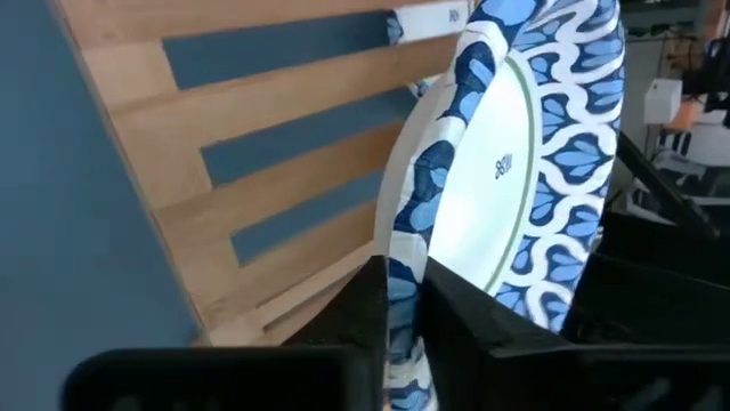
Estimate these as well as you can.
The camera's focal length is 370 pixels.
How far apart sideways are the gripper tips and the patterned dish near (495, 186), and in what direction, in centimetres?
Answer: right 5.3 centimetres
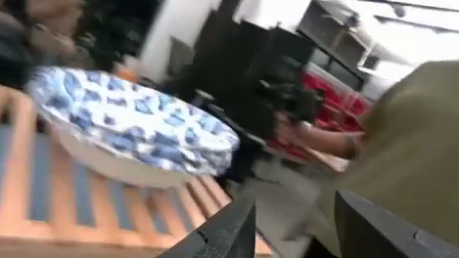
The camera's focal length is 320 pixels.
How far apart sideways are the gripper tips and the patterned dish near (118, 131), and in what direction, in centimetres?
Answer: left 11.5 centimetres
